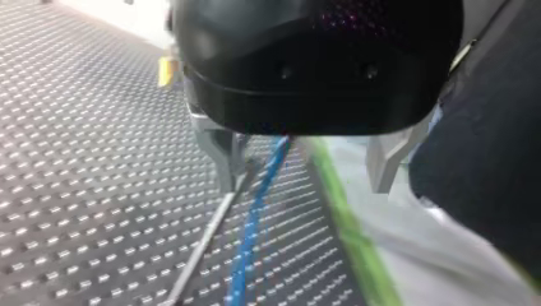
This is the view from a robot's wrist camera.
more distant: pixel x=517, y=153 or pixel x=292, y=161 = pixel x=517, y=153
pixel x=421, y=268 distance from lens = 50.3 centimeters
pixel x=415, y=157 distance from viewpoint = 89.4 centimeters
pixel x=522, y=185 behind pixel x=243, y=37 (depth) = 66.2 centimeters
pixel x=262, y=105 camera range = 8.7 centimeters
pixel x=517, y=153 → pixel x=262, y=105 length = 80.9 centimeters
Distance (pixel x=243, y=37, pixel x=292, y=161) = 52.6 centimeters
direct distance pixel x=421, y=268–pixel x=522, y=185 = 37.9 centimeters
